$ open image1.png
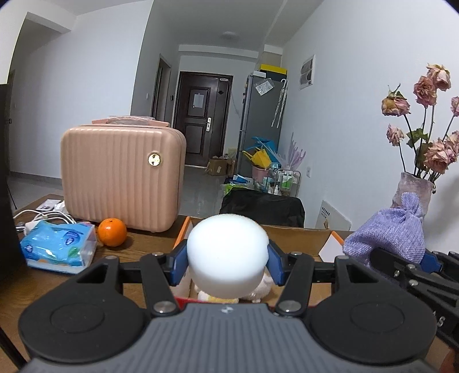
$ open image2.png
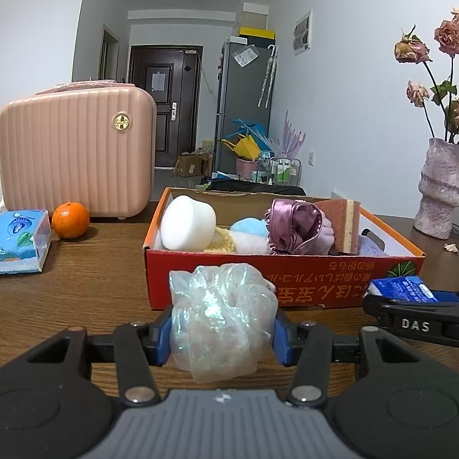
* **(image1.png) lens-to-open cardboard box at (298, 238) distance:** 44.5 cm
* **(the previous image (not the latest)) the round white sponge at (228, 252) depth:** 12.2 cm
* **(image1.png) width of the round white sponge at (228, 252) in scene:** 5.0 cm
